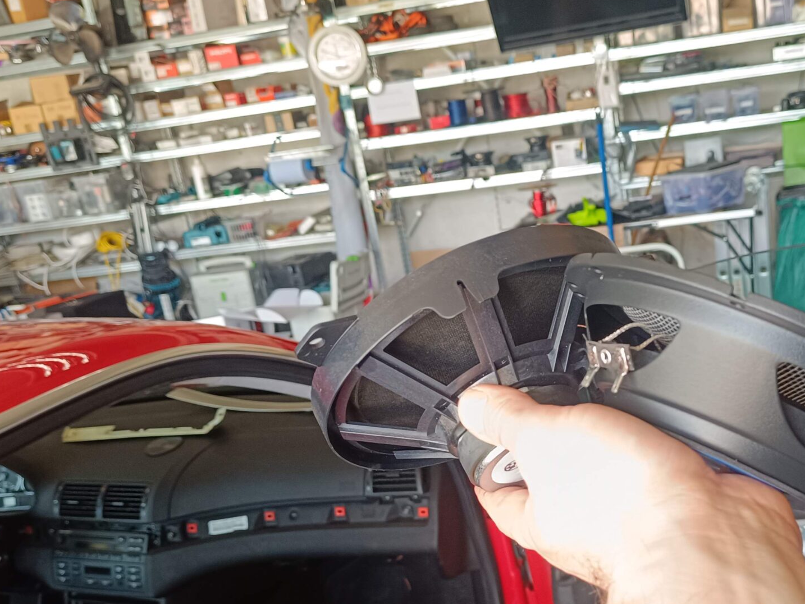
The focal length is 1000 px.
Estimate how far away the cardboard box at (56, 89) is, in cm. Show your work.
Edges: (29, 83), (78, 77)
Physical span ≈ 24.7 cm
Span in pixels = √((78 − 29)² + (83 − 77)²) = 49 px
Depth = focal length × physical span / span in pixels = 1000 × 24.7 / 49 = 504.1 cm
